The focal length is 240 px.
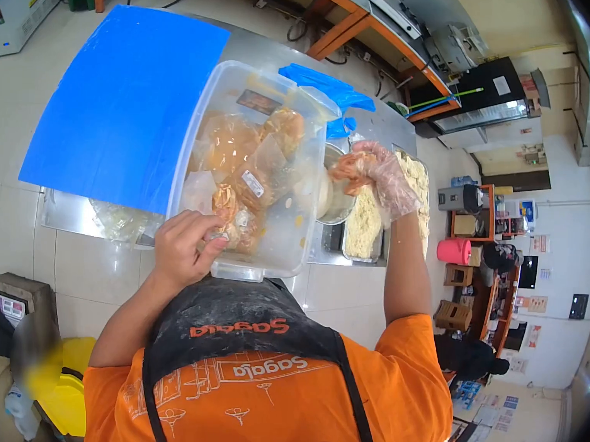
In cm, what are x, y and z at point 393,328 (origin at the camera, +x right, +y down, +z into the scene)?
(18.1, 19.1, 37.3)

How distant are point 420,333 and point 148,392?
1.289 ft

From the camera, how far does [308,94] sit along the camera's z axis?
47.6 cm

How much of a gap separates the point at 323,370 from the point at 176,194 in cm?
32.9

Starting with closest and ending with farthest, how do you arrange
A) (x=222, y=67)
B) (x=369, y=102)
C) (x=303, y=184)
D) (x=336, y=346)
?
(x=336, y=346) < (x=222, y=67) < (x=303, y=184) < (x=369, y=102)

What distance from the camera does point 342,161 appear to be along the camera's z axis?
423mm

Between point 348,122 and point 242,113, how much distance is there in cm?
45.7

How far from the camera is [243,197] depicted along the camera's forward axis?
601 millimetres

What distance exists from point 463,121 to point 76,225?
3.229 m

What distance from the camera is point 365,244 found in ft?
2.756

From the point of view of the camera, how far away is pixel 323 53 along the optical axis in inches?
61.35

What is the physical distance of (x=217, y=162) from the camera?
57.5 centimetres

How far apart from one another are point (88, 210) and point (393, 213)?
2.178ft

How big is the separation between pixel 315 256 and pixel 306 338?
515mm

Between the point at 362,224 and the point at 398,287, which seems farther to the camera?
the point at 362,224

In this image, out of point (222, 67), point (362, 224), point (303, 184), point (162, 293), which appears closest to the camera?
point (162, 293)

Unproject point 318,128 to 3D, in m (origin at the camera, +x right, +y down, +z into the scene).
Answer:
(0.056, -0.206, 0.505)

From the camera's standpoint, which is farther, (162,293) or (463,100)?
(463,100)

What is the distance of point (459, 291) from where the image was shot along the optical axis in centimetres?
293.5

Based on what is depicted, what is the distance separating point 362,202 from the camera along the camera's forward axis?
864 millimetres

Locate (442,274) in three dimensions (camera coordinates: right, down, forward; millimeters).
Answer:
(2001, 716, 2730)

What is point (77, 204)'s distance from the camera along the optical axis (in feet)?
1.333

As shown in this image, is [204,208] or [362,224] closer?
[204,208]
